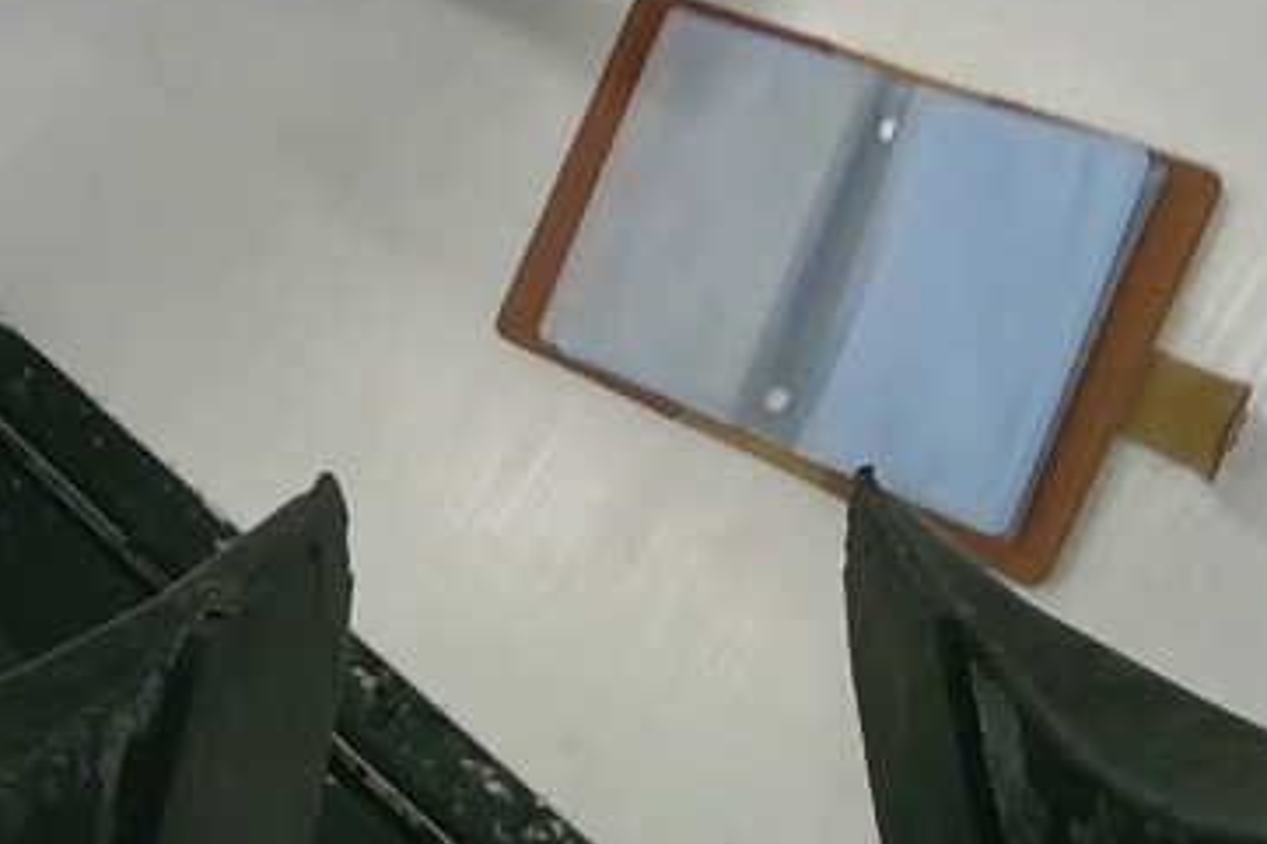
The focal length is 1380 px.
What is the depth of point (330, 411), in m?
0.399
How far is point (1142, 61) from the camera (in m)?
0.326
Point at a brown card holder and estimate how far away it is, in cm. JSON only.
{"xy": [1142, 393], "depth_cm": 31.5}
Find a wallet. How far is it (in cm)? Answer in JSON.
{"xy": [838, 260], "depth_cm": 33.7}
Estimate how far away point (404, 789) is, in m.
0.381
